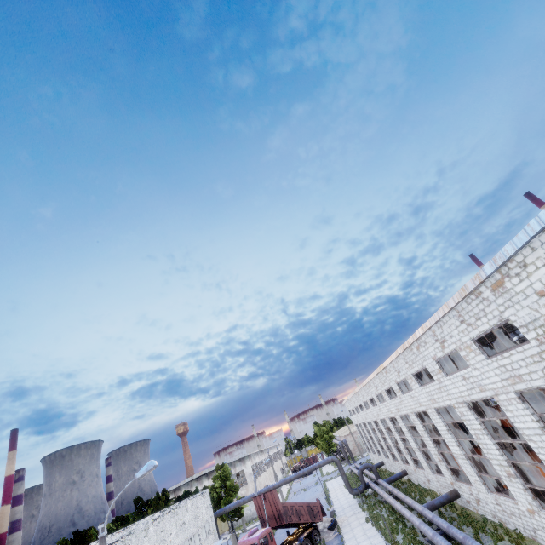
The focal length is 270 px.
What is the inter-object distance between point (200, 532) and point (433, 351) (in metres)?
30.9

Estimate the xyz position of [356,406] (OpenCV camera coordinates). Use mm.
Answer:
(14323, 22902, 46531)

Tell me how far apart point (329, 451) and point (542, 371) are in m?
70.5

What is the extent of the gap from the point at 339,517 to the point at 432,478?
13.1 metres

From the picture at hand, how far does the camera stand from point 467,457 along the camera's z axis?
708 inches

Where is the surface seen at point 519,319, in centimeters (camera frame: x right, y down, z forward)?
(931, 178, 1025)

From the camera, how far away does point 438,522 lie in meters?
17.6

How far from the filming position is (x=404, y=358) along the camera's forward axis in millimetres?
21156

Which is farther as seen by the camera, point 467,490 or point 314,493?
point 314,493

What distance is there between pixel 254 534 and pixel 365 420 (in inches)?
1013

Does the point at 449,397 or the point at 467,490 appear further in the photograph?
the point at 467,490

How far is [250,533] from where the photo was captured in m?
23.3

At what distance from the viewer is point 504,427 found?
111 ft

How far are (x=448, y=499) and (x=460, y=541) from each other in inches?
275

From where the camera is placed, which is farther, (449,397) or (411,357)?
(411,357)

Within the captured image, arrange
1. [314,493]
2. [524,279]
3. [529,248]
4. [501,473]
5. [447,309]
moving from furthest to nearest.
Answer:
[314,493], [501,473], [447,309], [524,279], [529,248]

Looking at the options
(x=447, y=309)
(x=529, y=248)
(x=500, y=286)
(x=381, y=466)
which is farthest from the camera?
(x=381, y=466)

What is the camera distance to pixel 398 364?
884 inches

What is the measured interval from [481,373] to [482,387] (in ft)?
3.22

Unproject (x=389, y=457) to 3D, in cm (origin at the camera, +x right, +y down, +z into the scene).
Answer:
(1617, 2557, 3762)

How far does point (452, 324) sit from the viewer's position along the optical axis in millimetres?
14047

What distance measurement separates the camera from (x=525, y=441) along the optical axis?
41.1ft

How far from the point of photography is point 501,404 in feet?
42.4
